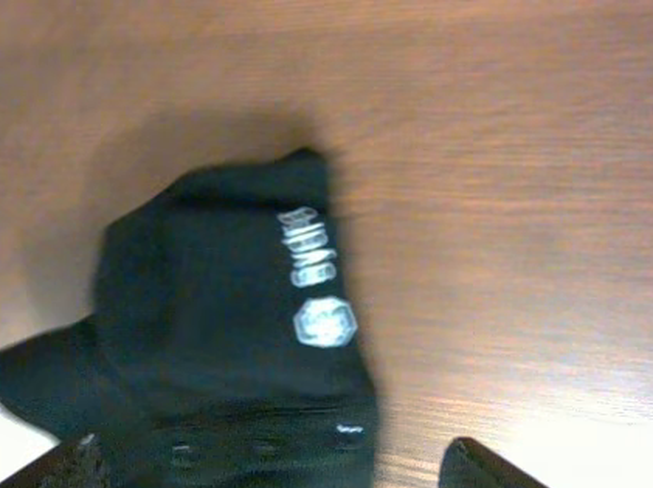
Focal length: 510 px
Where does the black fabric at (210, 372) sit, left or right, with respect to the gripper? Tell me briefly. My answer: left.
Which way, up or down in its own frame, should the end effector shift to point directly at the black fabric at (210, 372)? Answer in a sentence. Move the gripper down.
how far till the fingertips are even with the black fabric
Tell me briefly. Roughly 6.0 inches ahead of the tips.
